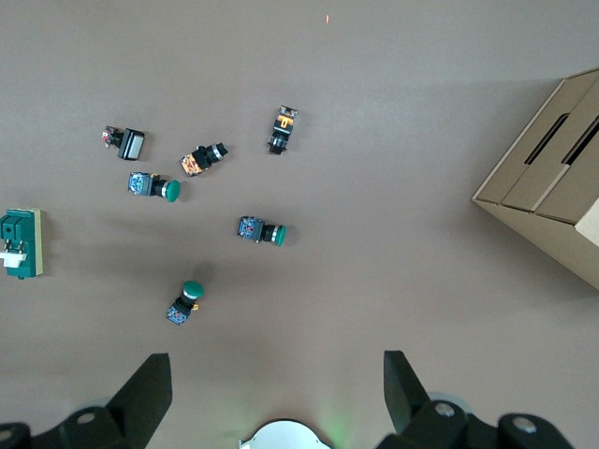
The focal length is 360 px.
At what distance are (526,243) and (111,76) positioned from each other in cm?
77.4

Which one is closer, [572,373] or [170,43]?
[170,43]

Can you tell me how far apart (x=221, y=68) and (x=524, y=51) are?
1.623 ft

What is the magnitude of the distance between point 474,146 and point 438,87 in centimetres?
11.6

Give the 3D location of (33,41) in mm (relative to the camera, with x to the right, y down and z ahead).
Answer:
(-444, -305, 595)

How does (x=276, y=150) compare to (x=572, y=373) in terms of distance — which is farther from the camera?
(x=572, y=373)

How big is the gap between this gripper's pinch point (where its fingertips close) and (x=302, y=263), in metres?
0.493

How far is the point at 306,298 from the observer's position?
0.670m

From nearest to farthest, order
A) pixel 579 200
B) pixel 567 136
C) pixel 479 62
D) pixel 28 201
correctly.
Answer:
1. pixel 579 200
2. pixel 567 136
3. pixel 479 62
4. pixel 28 201

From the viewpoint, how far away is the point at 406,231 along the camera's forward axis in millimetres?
641

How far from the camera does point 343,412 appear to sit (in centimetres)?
71.2

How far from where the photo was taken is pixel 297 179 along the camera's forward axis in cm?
62.8

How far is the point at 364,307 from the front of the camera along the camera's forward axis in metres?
0.670

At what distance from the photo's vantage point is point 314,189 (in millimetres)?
631

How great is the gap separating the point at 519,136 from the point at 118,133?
67.3 cm

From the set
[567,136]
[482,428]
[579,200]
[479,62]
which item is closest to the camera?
[482,428]

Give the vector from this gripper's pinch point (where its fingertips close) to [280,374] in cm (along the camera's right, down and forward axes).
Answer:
(-3.1, 22.9, 53.6)

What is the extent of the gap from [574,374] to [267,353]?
1.929 ft

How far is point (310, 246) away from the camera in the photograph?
0.650m

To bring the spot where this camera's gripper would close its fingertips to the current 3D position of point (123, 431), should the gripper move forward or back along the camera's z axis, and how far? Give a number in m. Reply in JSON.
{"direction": "back", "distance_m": 0.052}

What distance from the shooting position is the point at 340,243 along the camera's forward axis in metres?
0.648

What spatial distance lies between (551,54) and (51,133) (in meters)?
0.847

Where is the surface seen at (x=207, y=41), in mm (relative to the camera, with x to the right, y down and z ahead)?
(-155, -302, 589)

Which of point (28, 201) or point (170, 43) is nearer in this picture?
point (170, 43)

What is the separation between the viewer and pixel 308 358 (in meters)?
0.692

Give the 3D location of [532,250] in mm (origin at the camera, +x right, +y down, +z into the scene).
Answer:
(412, 43, 642)

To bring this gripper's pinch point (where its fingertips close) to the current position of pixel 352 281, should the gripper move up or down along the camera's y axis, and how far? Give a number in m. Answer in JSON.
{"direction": "down", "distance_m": 0.041}
